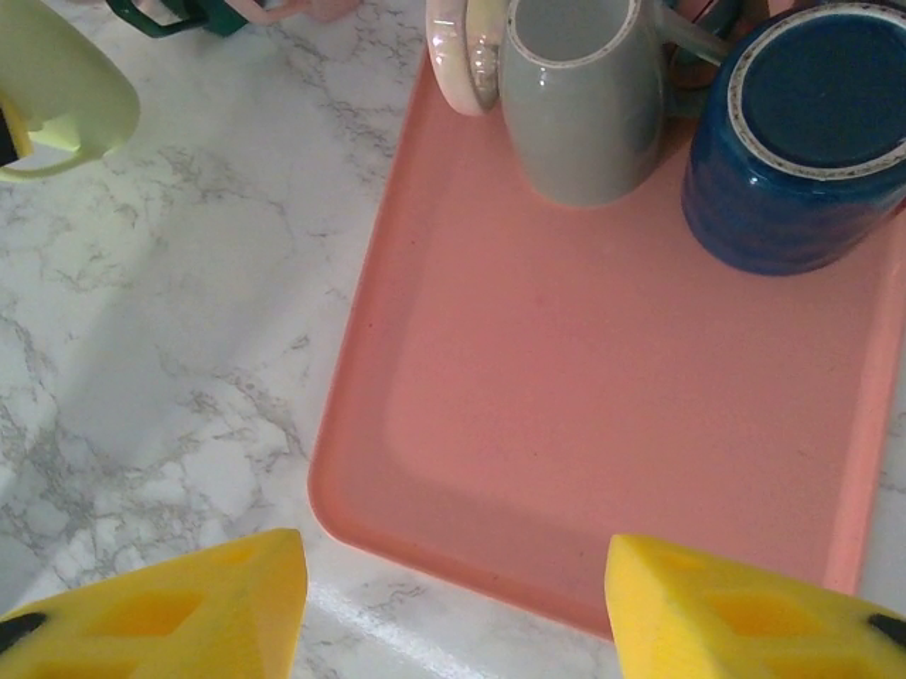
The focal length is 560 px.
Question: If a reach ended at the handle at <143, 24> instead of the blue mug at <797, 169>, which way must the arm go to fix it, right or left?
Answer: Right.

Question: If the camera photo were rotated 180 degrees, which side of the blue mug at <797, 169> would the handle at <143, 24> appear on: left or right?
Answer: Right.

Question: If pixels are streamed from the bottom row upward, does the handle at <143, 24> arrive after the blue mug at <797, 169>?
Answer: Yes.

